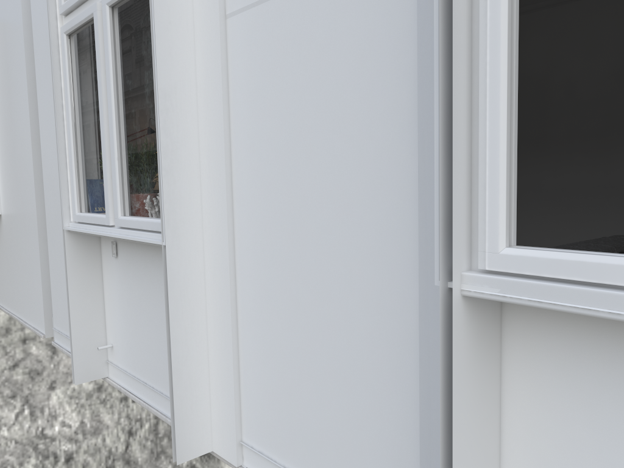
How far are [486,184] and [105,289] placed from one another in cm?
231

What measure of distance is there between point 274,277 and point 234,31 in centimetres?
80

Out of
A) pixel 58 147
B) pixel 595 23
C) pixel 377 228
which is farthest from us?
pixel 595 23

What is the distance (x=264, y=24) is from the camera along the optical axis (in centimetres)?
163

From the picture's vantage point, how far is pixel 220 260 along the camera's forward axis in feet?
6.14

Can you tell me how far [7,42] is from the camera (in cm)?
379

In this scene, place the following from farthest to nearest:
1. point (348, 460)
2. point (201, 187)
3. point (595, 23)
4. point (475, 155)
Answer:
point (595, 23) → point (201, 187) → point (348, 460) → point (475, 155)

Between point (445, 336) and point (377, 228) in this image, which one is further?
point (377, 228)

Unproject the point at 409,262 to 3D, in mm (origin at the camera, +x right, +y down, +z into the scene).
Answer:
(233, 72, 1289)

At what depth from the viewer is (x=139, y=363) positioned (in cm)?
253

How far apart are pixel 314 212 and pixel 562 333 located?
728 millimetres

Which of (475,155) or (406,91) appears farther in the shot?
(406,91)

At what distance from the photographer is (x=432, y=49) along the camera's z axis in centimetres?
116

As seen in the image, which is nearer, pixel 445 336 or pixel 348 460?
pixel 445 336

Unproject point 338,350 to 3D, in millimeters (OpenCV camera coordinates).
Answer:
(74, 329, 1500)

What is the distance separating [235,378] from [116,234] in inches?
31.8

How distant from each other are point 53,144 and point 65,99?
72cm

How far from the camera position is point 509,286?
941 mm

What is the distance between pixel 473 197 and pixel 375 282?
43cm

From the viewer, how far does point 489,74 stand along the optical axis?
949 mm

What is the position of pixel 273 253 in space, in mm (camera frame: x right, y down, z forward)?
(-119, 66, 1685)

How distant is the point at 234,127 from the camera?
5.87 feet

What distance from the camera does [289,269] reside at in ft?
5.36
